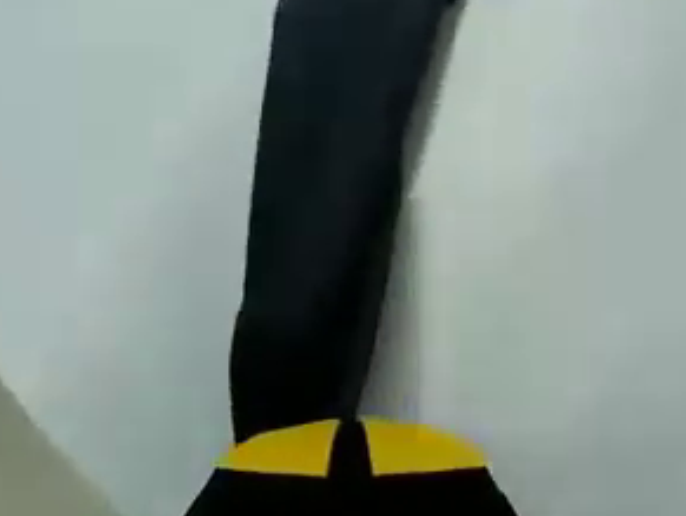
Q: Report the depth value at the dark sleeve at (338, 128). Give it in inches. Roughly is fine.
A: 8 inches.
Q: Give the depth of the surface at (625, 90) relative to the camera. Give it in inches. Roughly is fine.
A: 7 inches.
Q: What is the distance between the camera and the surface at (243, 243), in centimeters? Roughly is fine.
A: 21 centimeters.
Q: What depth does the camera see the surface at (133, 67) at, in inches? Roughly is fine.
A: 11 inches.
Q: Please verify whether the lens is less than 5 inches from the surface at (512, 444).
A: No.
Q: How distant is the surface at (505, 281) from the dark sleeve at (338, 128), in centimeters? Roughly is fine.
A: 10 centimeters.
